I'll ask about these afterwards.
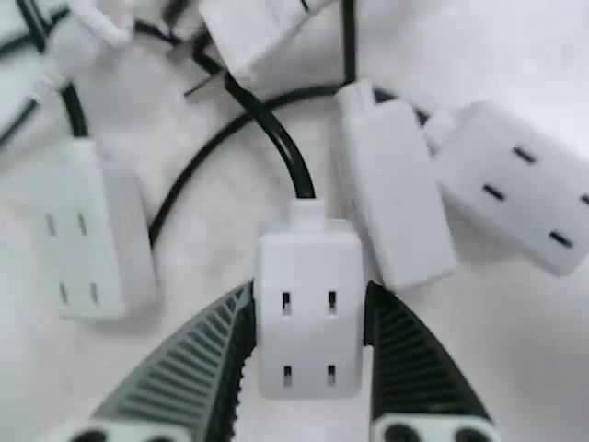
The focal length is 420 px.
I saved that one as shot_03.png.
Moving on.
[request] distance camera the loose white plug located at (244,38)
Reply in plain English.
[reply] I'd say 0.108m.
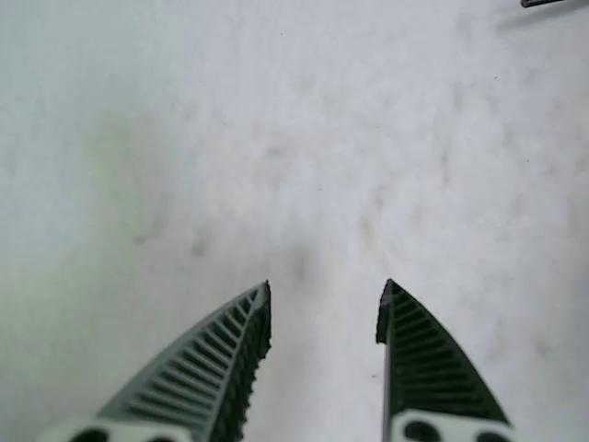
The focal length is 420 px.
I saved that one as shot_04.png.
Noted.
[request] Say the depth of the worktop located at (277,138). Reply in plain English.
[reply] I'd estimate 0.156m.
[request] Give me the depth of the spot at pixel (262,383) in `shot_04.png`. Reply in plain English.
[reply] 0.145m.
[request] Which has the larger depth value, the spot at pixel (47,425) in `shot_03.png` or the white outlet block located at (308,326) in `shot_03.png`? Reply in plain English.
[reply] Probably the spot at pixel (47,425) in `shot_03.png`.
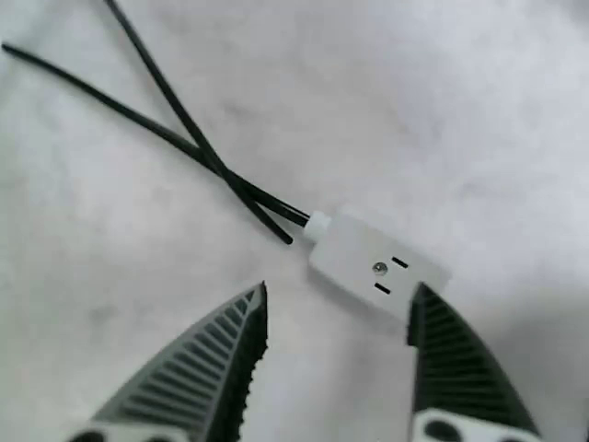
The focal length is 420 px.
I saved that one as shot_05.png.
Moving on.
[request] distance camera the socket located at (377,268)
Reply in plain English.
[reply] It's about 0.167m away.
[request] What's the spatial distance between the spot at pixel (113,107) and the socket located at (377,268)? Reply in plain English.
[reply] approx 0.116m
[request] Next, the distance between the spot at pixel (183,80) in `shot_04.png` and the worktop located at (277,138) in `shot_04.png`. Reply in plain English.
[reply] approx 0.045m
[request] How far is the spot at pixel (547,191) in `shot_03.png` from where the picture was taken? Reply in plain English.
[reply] Approximately 0.103m.
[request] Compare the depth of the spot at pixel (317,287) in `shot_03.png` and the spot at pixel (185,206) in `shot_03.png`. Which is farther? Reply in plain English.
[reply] That would be the spot at pixel (185,206) in `shot_03.png`.
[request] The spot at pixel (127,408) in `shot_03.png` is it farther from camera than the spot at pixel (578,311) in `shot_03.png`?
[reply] No
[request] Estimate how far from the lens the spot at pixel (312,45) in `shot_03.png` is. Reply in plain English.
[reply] It's about 0.115m away.
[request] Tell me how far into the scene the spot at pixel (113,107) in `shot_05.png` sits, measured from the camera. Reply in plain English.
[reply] Roughly 0.149m.
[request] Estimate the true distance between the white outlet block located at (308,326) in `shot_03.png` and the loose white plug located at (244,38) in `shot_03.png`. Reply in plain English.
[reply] That's roughly 0.076m.
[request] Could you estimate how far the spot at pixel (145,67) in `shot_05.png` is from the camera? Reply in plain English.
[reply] It's about 0.144m away.
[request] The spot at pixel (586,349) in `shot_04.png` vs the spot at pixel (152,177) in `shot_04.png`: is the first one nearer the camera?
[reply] Yes
